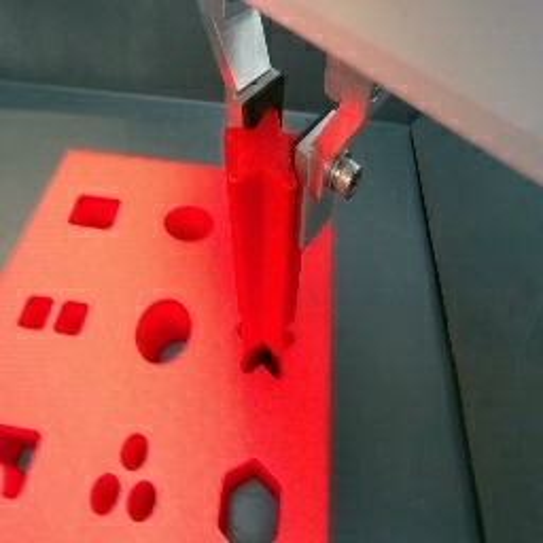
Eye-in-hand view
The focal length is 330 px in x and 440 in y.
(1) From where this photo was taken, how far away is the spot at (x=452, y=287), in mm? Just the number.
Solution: 281
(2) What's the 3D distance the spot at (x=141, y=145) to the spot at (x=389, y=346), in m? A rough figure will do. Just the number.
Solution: 0.30
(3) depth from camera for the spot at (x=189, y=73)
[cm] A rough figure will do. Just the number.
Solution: 39
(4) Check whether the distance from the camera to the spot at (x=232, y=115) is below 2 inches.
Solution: No.
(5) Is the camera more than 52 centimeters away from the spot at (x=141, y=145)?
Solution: No.
